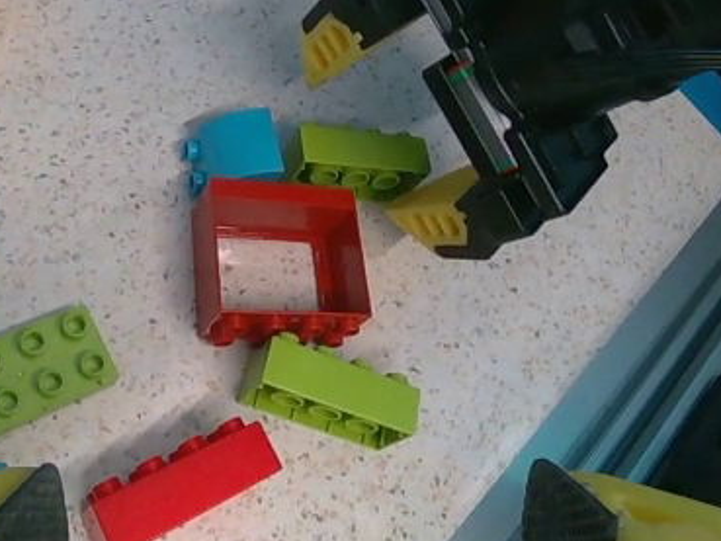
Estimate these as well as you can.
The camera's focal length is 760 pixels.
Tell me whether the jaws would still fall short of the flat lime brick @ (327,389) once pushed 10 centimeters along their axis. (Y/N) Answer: Y
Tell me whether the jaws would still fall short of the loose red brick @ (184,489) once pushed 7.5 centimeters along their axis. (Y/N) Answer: Y
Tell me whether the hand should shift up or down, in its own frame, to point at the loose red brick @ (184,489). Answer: To aim directly at the loose red brick @ (184,489), the end effector must shift, in its own frame, down.
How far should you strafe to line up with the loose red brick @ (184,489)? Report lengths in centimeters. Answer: Best guess: 3.7 centimeters to the left.
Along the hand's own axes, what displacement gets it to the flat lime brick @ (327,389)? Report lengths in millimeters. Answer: Move the gripper 11 millimeters to the right, 109 millimeters down and 159 millimeters forward.
